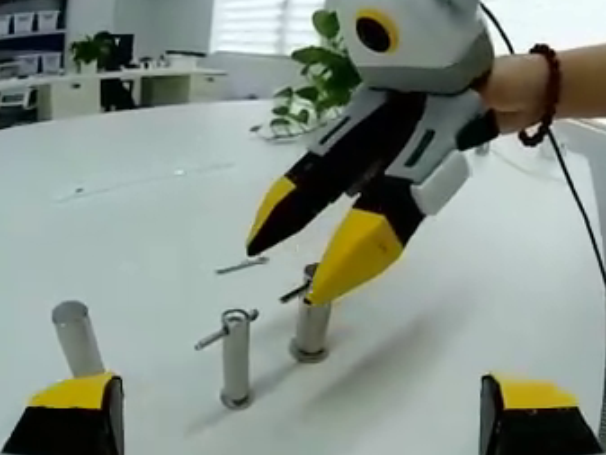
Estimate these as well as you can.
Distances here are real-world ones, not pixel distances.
Question: I'd like to know the distance between point (288, 155) and point (383, 410).
Answer: 0.545 meters

Question: I'd like to know the distance between point (592, 62) and point (565, 0).
Answer: 2.284 meters

Question: I'd like to know the distance between point (520, 272) and point (44, 112).
Answer: 3.325 meters

Question: Find the distance between point (288, 155) and the camera.
Answer: 0.685 meters

